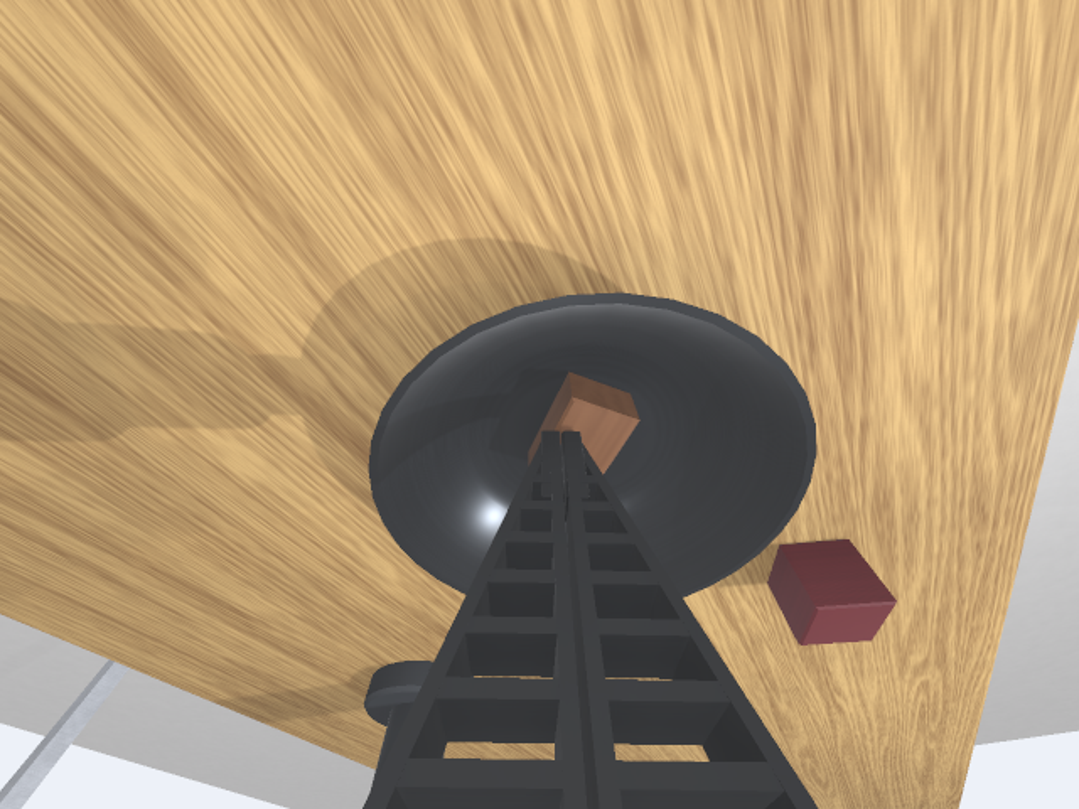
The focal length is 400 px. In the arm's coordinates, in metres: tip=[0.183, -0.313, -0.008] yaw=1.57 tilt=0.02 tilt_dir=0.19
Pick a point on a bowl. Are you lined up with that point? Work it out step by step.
Bowl: pixel (671, 474)
Spot straight below the gripper: (559, 438)
Offset right in the image ≈ 0.056 m
Offset up in the image ≈ -0.035 m
Image right, in the arm's axes = (cos(yaw), sin(yaw)) = (cos(1.57), sin(1.57)) = (0.001, 1.000)
Image up, in the arm's axes = (-sin(yaw), cos(yaw)) = (-1.000, 0.001)
Move = offset right × image right + offset up × image up = 0.056 × (0.001, 1.000) + (-0.035) × (-1.000, 0.001) = (0.035, 0.056) m
New position = tip + move = (0.183, -0.313) + (0.035, 0.056) = (0.218, -0.257) m
Length of the move = √(0.035² + 0.056²) = 0.066 m
Lined up (within 0.02 m)? 0.066 ≥ 0.02, so no
